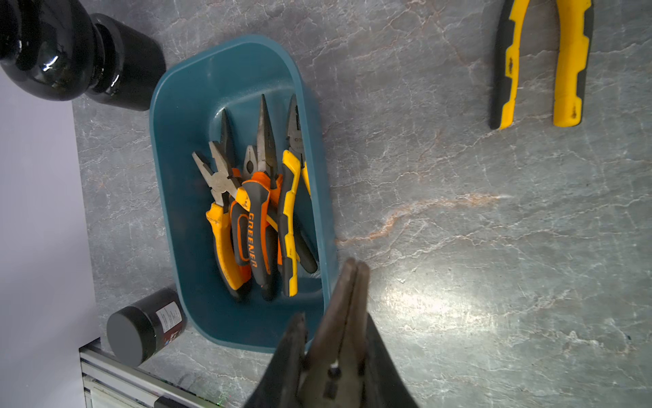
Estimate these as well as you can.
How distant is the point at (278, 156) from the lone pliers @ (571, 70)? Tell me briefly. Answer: My estimate is 9.5in.
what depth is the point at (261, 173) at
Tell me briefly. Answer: 8.3in or so.
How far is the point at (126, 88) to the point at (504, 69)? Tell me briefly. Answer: About 14.7in.
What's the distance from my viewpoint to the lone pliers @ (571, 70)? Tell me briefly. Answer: Approximately 6.1in.
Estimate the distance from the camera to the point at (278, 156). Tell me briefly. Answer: About 9.7in from the camera.
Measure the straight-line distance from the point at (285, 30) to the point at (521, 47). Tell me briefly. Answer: I get 8.1in.
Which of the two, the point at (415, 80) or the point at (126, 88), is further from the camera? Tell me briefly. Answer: The point at (126, 88) lies farther out.
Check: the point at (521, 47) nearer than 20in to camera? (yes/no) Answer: Yes
